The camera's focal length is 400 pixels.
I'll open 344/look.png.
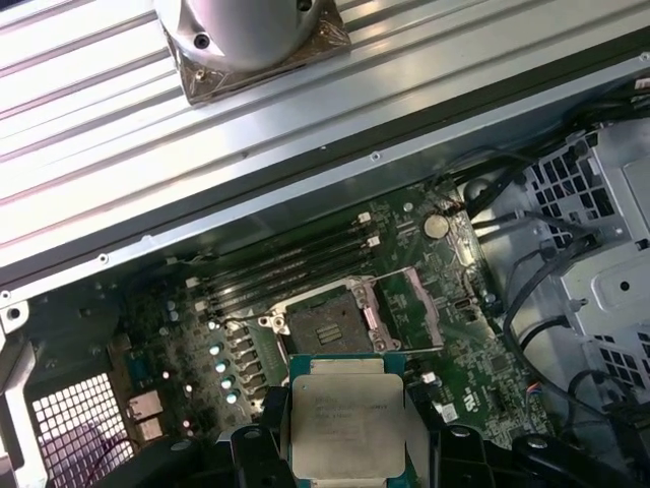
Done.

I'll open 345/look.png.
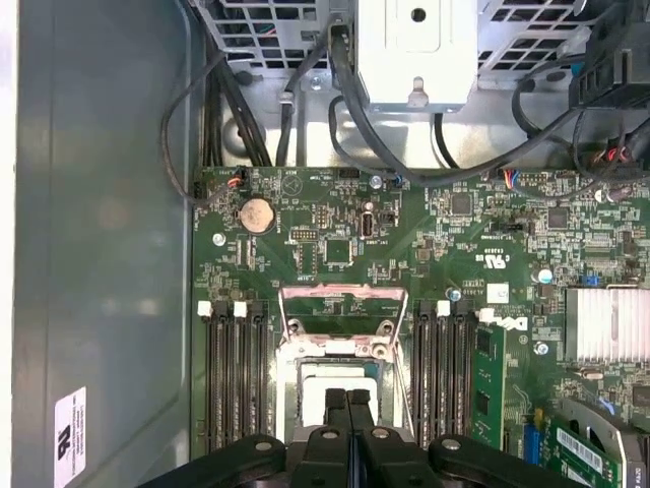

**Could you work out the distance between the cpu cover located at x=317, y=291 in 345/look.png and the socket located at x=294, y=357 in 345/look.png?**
4.2cm

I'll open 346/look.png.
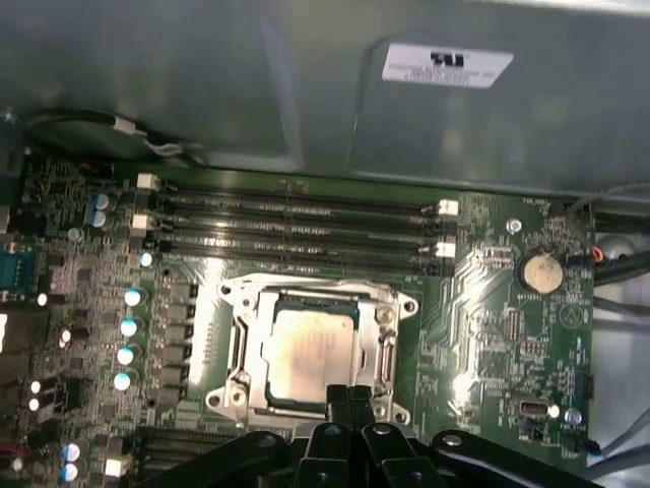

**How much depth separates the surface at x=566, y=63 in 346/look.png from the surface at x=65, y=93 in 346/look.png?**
4.8cm

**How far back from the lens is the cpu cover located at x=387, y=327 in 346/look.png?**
20.1cm

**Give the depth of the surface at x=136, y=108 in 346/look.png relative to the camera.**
15.5cm

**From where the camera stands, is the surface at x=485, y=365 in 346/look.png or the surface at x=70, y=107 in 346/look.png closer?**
the surface at x=70, y=107 in 346/look.png

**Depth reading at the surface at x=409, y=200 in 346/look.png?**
20.9cm

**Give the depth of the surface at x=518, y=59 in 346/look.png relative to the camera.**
9.6cm

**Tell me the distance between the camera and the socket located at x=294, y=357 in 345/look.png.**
23.9cm

